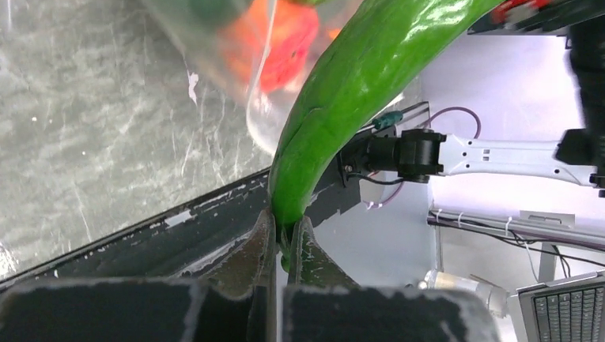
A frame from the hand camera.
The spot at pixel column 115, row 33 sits 12.6in from the camera.
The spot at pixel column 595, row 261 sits 26.9in from the camera.
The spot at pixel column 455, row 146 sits 20.2in from the camera.
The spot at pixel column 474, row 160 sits 19.6in from the camera.
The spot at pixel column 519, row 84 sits 27.1in from the camera.
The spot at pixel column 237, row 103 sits 16.8in from the camera.
